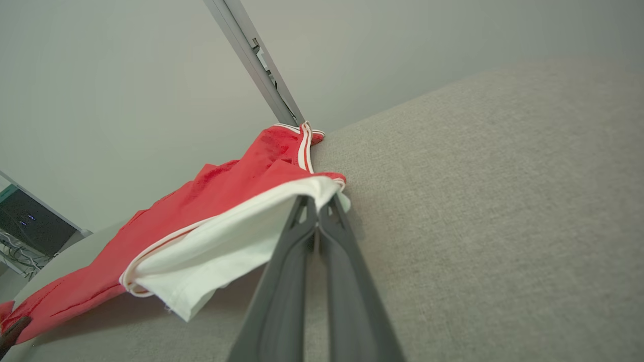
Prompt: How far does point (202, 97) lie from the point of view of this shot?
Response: 621 millimetres.

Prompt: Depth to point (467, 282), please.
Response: 141 millimetres.

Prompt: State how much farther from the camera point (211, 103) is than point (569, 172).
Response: 468 millimetres.

